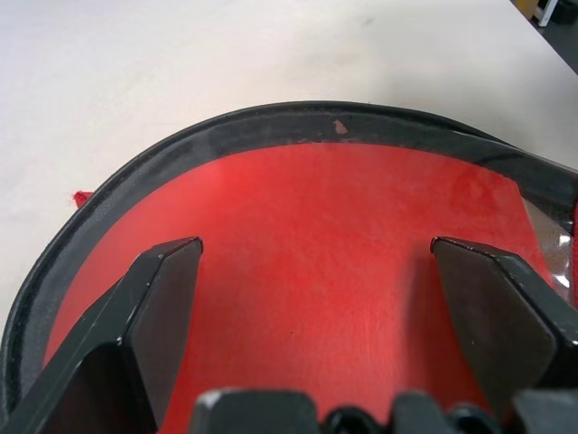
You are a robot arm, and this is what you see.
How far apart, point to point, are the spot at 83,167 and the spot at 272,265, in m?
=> 0.120
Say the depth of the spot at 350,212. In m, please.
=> 0.121
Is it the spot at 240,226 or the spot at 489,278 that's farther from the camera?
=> spot at 240,226
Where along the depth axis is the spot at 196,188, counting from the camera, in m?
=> 0.132
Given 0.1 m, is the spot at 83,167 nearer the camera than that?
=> no
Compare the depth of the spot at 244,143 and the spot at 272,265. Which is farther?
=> spot at 244,143
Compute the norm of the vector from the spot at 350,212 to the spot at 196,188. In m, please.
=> 0.057
